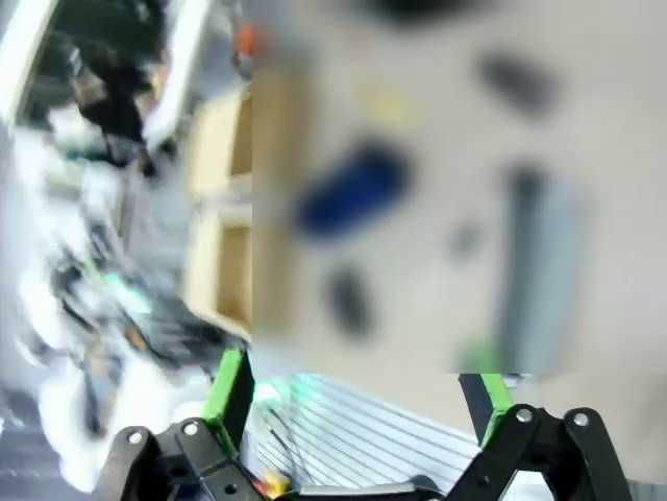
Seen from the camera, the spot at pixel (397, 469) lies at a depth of 68.5 centimetres.
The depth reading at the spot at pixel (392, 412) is 72.2 centimetres.
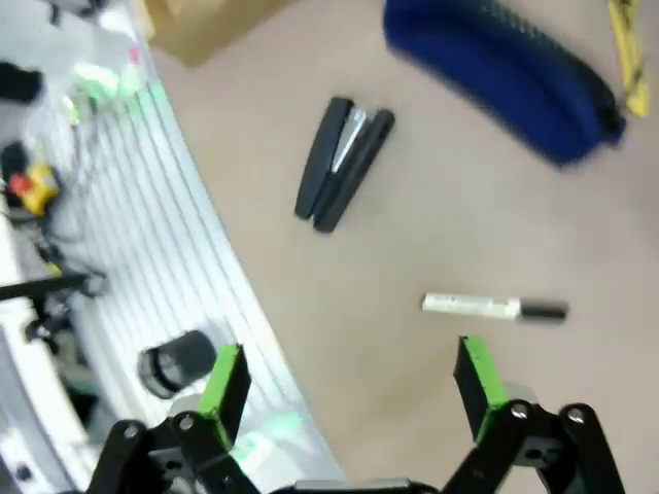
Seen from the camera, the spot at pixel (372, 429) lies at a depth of 35.3 centimetres.
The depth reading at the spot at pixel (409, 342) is 33.7 centimetres.
